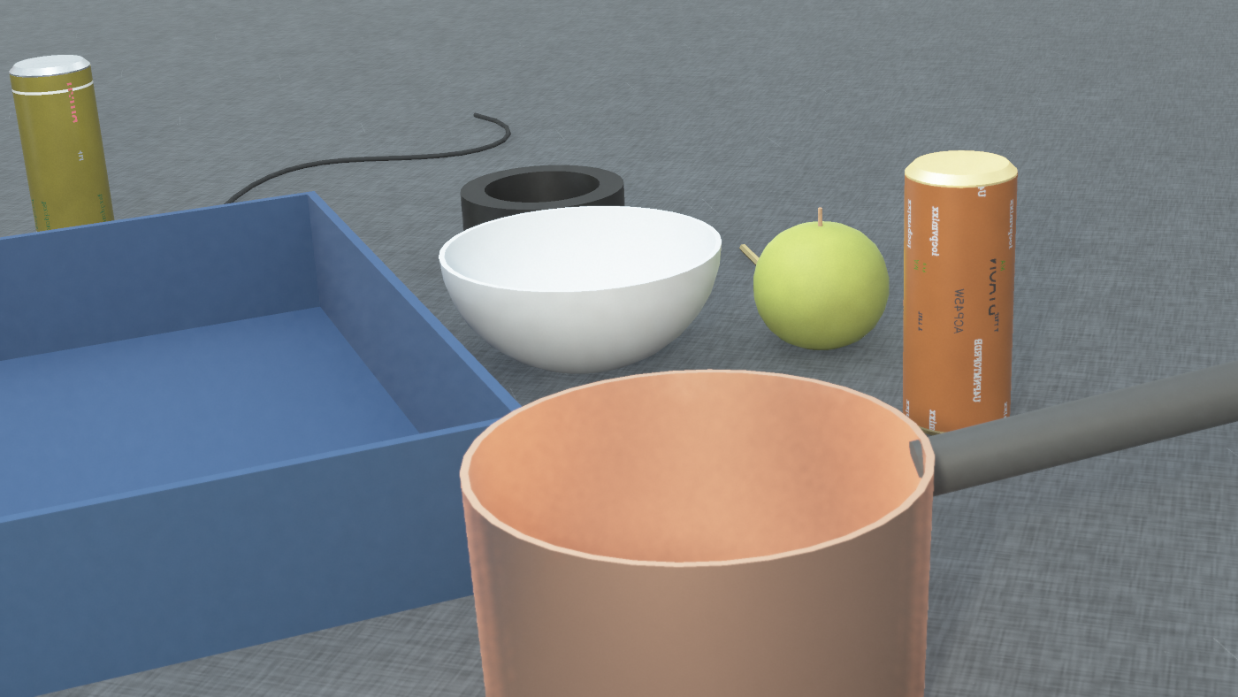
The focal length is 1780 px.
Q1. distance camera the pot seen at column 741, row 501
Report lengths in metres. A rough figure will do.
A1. 0.73 m

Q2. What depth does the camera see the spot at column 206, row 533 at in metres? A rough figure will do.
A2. 0.70 m

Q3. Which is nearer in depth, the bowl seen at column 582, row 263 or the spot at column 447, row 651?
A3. The spot at column 447, row 651

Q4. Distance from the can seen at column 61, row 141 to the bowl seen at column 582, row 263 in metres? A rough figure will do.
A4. 0.39 m

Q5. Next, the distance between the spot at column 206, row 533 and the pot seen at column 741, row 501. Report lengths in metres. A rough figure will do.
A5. 0.22 m

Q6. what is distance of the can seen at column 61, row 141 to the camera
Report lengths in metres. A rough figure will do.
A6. 1.20 m

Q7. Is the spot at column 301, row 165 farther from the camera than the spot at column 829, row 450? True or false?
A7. True

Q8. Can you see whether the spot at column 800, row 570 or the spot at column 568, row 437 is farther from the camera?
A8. The spot at column 568, row 437

